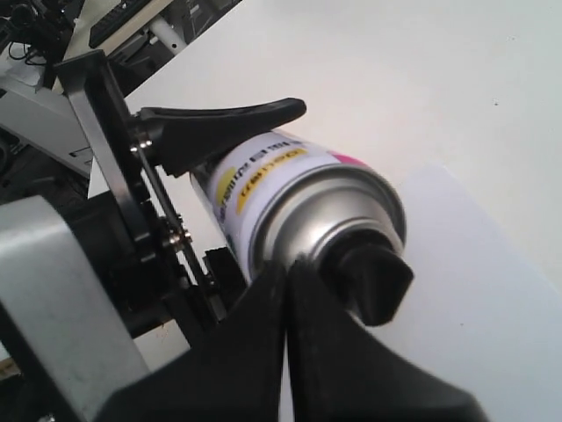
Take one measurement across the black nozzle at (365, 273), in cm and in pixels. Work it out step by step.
Real size ≈ 2.4 cm
Endpoints: (339, 242), (396, 309)
Apparent size = sqrt((396 - 339)^2 + (309 - 242)^2) = 88 px
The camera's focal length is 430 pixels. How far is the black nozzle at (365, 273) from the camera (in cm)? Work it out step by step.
Depth = focal length * real size / apparent size = 430 * 2.4 / 88 = 11.7 cm
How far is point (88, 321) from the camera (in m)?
0.127
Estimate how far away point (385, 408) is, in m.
0.052
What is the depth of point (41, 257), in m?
0.119
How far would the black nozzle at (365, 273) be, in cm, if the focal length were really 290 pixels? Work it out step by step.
Depth = focal length * real size / apparent size = 290 * 2.4 / 88 = 7.9 cm
